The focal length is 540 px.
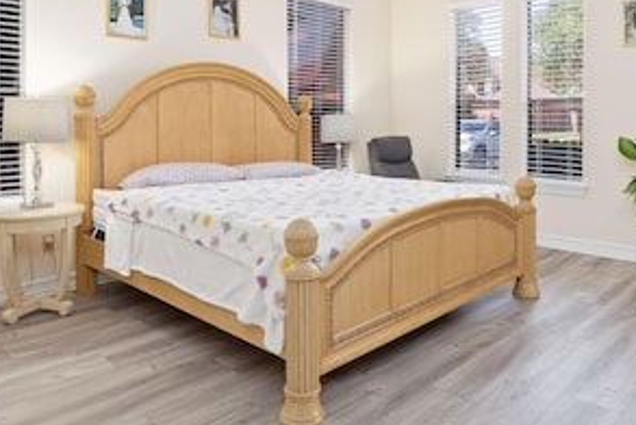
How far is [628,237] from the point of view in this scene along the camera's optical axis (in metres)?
4.45

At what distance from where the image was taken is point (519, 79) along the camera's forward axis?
4.97 metres

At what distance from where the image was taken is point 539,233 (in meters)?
5.02

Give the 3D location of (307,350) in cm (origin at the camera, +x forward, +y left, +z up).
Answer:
(228, 3, -53)

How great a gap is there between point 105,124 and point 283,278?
2168mm

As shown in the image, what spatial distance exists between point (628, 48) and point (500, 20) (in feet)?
4.16

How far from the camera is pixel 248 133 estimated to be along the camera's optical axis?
4.61 meters

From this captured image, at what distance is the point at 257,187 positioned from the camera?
378 cm

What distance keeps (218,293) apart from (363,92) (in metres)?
3.61

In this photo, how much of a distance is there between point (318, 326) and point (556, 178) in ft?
11.6

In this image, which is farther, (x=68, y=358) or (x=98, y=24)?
(x=98, y=24)

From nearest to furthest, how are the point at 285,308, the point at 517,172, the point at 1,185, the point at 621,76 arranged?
the point at 285,308 → the point at 1,185 → the point at 621,76 → the point at 517,172

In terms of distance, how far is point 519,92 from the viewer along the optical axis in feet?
16.4

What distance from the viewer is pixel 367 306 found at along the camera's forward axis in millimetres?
2600

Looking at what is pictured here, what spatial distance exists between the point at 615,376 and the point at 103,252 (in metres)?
3.03

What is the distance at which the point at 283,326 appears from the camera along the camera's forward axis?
2335 millimetres

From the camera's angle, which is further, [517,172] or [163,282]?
[517,172]

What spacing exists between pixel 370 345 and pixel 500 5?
12.9ft

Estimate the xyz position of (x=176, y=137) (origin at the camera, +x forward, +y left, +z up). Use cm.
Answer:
(417, 107, 61)

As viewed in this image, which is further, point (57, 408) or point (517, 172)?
point (517, 172)

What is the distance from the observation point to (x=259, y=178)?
13.9 ft

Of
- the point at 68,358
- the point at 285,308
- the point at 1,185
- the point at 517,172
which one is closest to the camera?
the point at 285,308

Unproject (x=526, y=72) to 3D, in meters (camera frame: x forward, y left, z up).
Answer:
(4.96, -2.05, 1.39)
